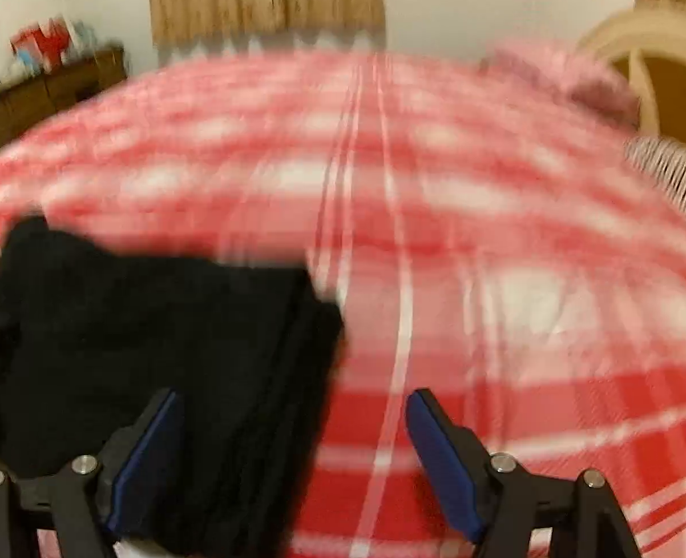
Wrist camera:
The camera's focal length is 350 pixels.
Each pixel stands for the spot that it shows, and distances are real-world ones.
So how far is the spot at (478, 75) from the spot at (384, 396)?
109.3cm
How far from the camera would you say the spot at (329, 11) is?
161.6cm
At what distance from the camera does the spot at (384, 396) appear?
15.6cm
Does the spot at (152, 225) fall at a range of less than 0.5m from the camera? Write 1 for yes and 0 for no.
1
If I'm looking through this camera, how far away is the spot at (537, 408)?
14.3cm
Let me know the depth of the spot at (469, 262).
22.0cm
